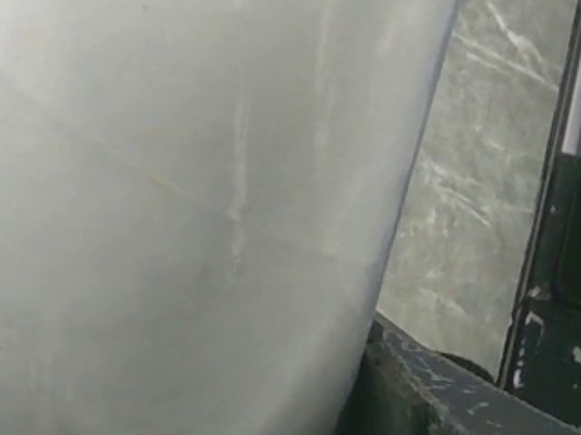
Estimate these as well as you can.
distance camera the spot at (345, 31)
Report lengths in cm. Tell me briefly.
In this image, the depth of the spot at (345, 31) is roughly 6.6 centimeters.
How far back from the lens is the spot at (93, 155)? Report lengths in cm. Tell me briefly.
From the lens, the spot at (93, 155) is about 6.5 centimeters away.
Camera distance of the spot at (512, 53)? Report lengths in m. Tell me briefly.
Along the camera's viewing axis, the spot at (512, 53) is 0.602 meters out.
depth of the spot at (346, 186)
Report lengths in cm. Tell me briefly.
The spot at (346, 186) has a depth from the camera of 7.6 centimeters.
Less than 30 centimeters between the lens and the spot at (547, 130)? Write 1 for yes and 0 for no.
0
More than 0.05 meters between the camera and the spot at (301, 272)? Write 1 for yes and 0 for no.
1
